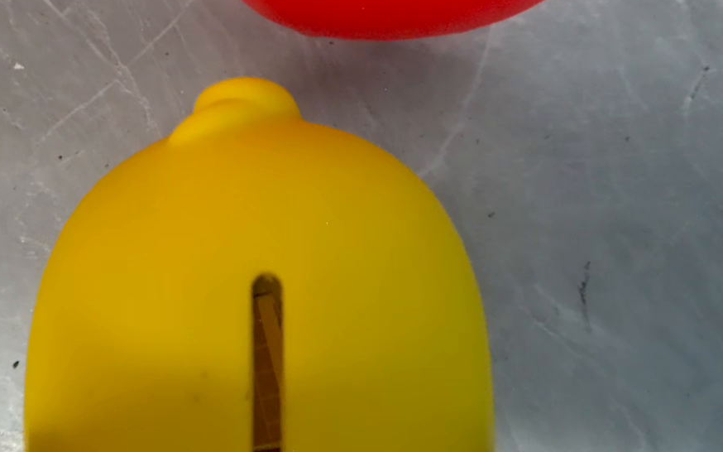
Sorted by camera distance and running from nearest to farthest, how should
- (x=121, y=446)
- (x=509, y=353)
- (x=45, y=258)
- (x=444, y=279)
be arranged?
(x=121, y=446), (x=444, y=279), (x=45, y=258), (x=509, y=353)

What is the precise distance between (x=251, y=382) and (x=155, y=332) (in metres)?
0.017

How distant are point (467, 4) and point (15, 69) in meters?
0.145

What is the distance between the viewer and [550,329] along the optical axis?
0.647 feet

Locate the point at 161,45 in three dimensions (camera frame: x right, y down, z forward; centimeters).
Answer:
(-6.8, -5.7, 17.6)

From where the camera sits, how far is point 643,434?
0.662 ft

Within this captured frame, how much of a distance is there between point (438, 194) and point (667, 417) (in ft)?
0.321

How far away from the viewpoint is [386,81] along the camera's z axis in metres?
0.189

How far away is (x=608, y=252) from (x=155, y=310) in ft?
0.527

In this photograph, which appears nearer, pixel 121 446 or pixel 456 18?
pixel 121 446

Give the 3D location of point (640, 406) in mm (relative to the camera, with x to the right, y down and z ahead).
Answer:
(87, 53, 202)

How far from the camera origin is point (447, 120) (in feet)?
0.631

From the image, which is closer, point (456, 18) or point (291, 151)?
point (291, 151)

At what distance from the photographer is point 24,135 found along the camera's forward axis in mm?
168

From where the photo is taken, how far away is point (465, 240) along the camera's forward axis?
19.3cm

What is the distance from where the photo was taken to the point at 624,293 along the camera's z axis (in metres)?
0.201

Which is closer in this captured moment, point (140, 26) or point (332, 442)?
point (332, 442)

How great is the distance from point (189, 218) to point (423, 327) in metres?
0.043

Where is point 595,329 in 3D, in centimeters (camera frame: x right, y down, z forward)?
(7.3, 3.0, 20.0)

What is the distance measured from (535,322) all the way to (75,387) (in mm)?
150

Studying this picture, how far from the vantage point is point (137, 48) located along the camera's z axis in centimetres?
17.5

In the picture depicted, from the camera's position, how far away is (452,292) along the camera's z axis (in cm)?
10.4

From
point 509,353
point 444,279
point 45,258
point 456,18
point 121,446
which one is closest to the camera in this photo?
point 121,446
